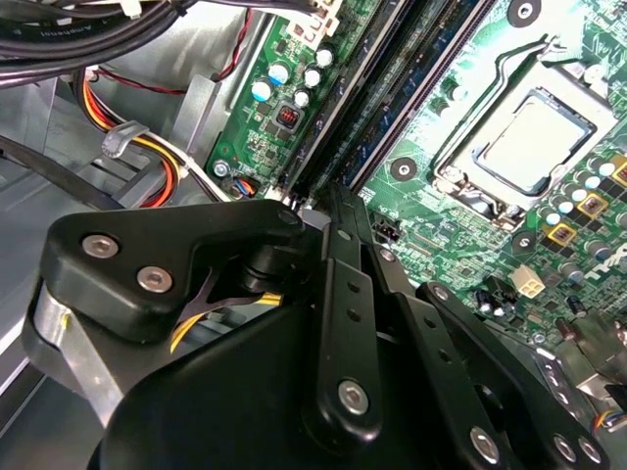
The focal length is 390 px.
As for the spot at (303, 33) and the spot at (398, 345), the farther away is the spot at (303, 33).
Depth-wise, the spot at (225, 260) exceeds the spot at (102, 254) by 31 millimeters.
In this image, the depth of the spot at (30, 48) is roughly 98 millimeters.
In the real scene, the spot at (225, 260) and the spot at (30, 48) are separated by 74 millimeters, point to point.
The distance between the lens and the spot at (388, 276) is 117 millimeters.
